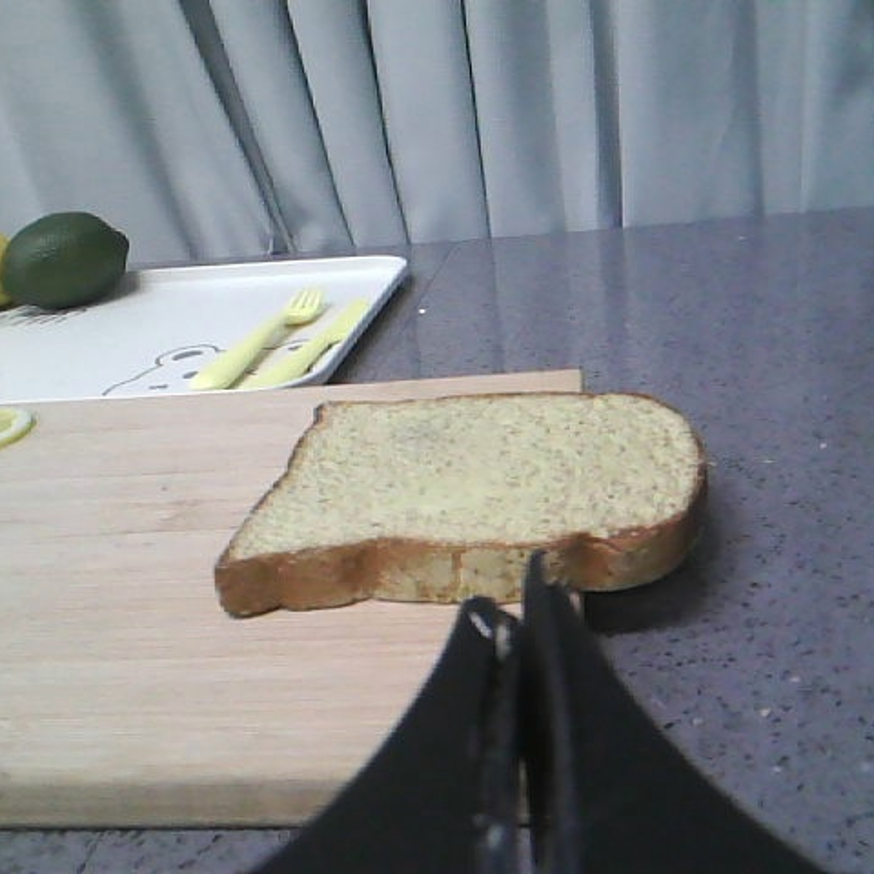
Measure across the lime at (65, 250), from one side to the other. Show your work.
True size ≈ 6.6 cm
Edges: (65, 213), (65, 306)
Size in pixels = 306 - 213 = 93 px
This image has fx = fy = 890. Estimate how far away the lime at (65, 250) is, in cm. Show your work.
Distance from the camera = focal length × true size / size in pixels = 890 × 6.6 / 93 = 63.2 cm
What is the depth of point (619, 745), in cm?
7.8
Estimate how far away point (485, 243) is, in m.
0.754
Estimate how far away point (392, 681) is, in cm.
22.8
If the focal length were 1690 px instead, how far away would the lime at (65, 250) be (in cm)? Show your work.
Distance from the camera = focal length × true size / size in pixels = 1690 × 6.6 / 93 = 119.9 cm
